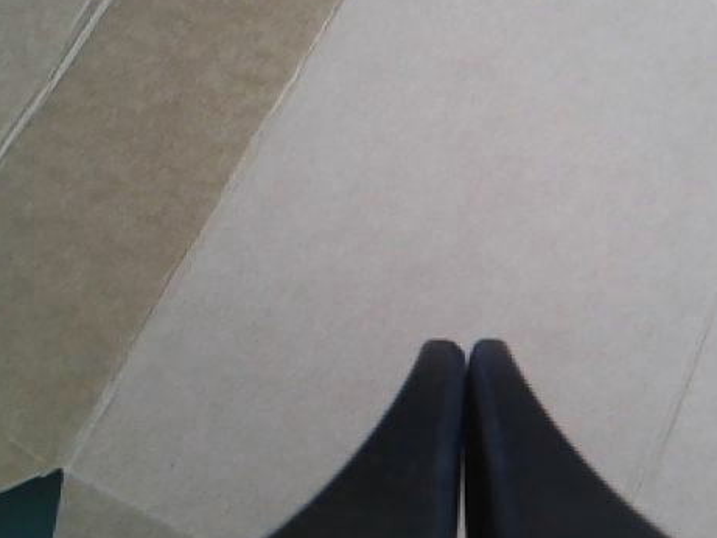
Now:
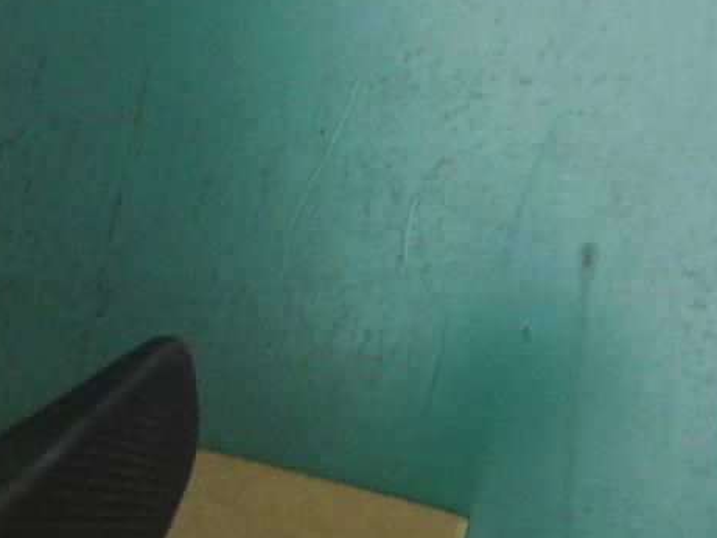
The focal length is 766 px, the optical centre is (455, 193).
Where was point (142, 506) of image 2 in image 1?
on the gripper
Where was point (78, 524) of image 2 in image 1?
on the gripper
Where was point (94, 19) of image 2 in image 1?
out of view
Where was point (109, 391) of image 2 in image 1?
on the gripper
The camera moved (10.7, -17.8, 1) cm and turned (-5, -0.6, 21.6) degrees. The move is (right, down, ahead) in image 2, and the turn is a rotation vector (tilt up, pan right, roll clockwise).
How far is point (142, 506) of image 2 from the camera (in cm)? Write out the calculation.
Match in image 1: it moves with the camera, so can't triangulate
Depth by eye ≈ 10.4 cm
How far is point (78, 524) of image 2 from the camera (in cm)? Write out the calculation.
Match in image 1: it moves with the camera, so can't triangulate
Depth by eye ≈ 8.8 cm
